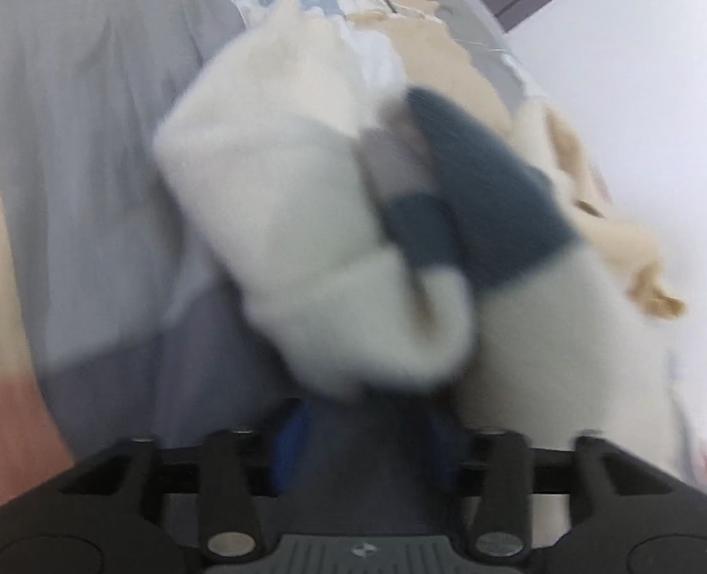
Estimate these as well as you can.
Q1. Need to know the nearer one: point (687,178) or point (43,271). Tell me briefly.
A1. Depth-wise, of point (687,178) and point (43,271), the nearer is point (43,271).

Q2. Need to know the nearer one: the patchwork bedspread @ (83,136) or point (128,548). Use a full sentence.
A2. Depth-wise, of the patchwork bedspread @ (83,136) and point (128,548), the nearer is point (128,548).

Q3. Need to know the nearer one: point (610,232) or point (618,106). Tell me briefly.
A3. Depth-wise, of point (610,232) and point (618,106), the nearer is point (610,232).

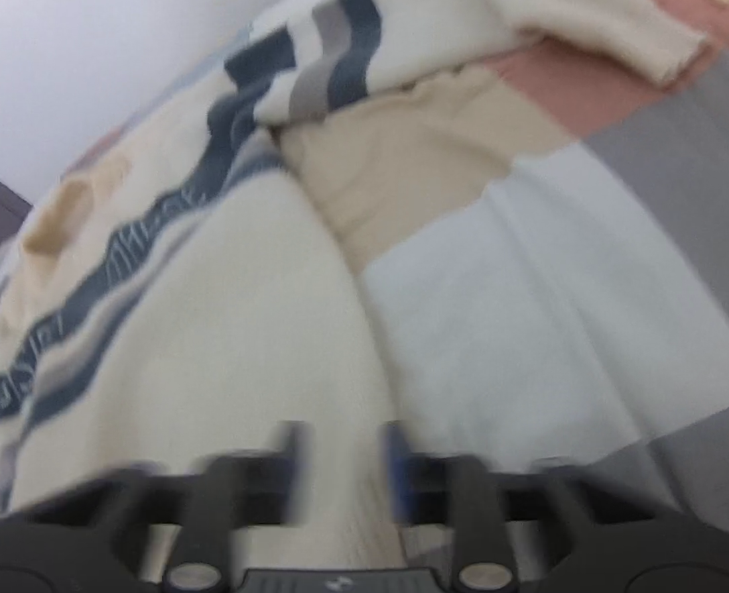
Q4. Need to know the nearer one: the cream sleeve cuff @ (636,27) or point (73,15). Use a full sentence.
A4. Depth-wise, of the cream sleeve cuff @ (636,27) and point (73,15), the nearer is the cream sleeve cuff @ (636,27).

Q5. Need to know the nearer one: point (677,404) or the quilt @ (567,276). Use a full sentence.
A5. Depth-wise, of point (677,404) and the quilt @ (567,276), the nearer is point (677,404).

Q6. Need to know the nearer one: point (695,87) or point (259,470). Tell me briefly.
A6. Depth-wise, of point (695,87) and point (259,470), the nearer is point (259,470).

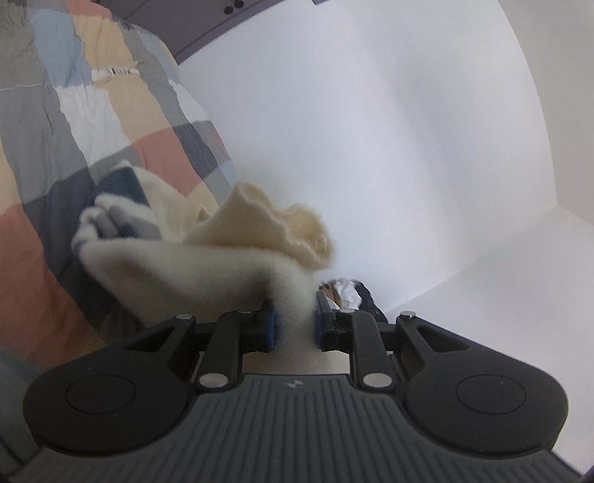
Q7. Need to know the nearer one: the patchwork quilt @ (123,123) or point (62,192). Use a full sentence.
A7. Depth-wise, of the patchwork quilt @ (123,123) and point (62,192), the nearer is point (62,192).

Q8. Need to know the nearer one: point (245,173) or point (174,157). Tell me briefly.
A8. Depth-wise, of point (245,173) and point (174,157), the nearer is point (174,157).

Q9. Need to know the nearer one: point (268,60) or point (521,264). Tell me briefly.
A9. Depth-wise, of point (268,60) and point (521,264), the nearer is point (268,60).

